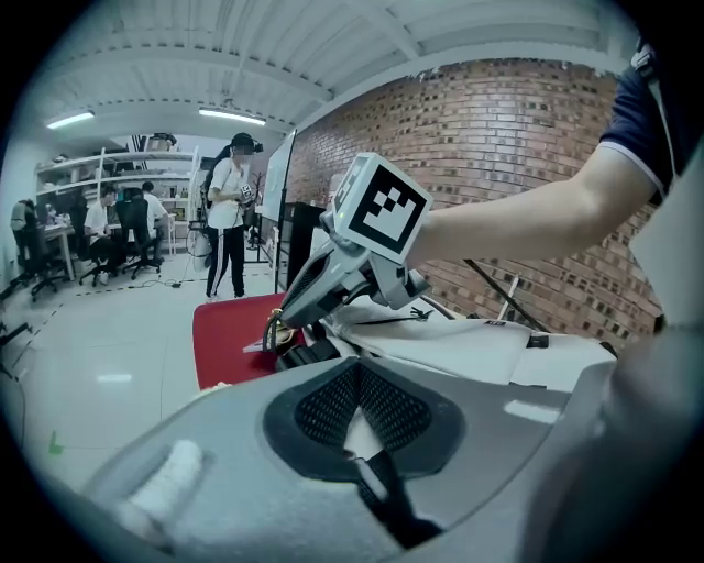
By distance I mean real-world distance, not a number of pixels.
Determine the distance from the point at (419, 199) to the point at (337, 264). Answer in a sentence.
Measured point to point, the point at (419, 199) and the point at (337, 264) are 8.8 cm apart.

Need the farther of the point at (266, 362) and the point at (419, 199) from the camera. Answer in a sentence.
Comparing the point at (266, 362) with the point at (419, 199), the object at greater depth is the point at (266, 362).

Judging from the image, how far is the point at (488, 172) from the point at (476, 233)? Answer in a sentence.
The point at (476, 233) lies at a distance from the point at (488, 172) of about 102.2 cm.

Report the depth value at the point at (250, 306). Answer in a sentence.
The distance between the lens and the point at (250, 306) is 30.7 cm.

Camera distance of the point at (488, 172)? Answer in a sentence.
The camera is separated from the point at (488, 172) by 71.0 cm.

